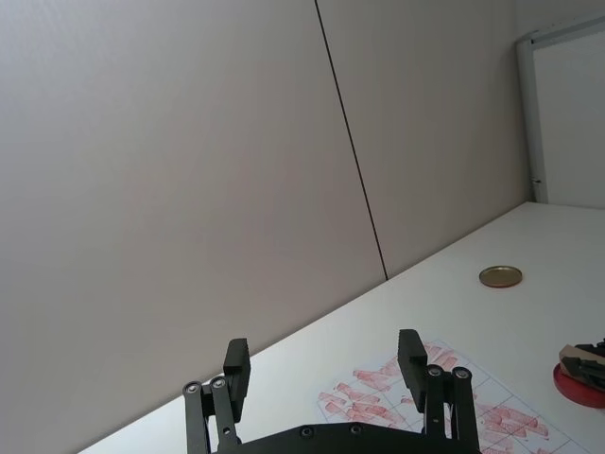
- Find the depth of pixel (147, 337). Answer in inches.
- about 21.7 inches
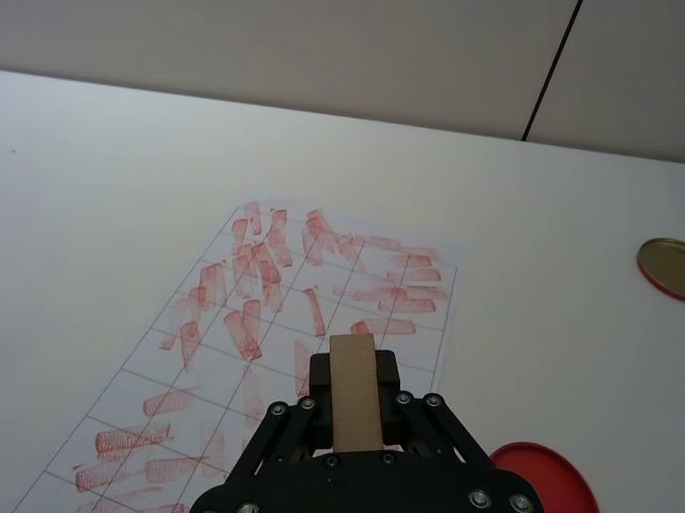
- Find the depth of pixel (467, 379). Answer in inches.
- about 10.8 inches
